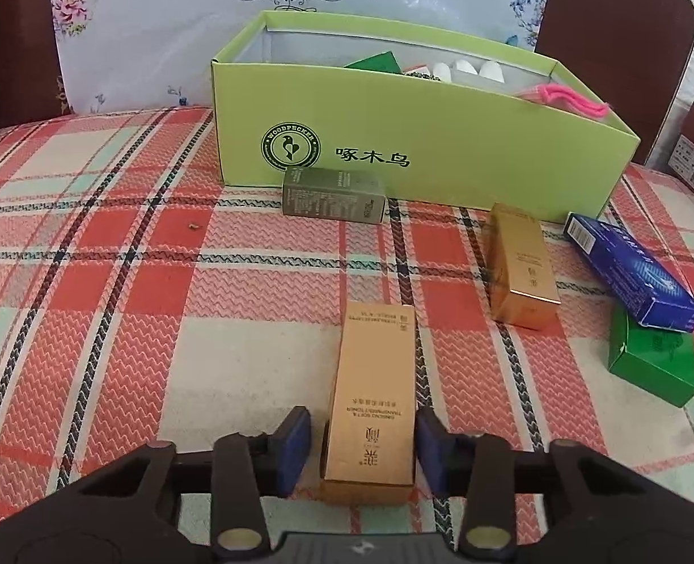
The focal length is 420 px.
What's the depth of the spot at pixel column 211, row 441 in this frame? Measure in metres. 0.152
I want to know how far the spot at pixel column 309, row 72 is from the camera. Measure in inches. 8.2
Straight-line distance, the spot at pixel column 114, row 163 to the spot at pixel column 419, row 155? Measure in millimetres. 224
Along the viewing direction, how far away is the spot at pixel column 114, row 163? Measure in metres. 0.279
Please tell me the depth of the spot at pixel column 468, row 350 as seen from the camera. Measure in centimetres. 19.6
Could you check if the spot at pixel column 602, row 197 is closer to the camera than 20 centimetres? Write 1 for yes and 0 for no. 0
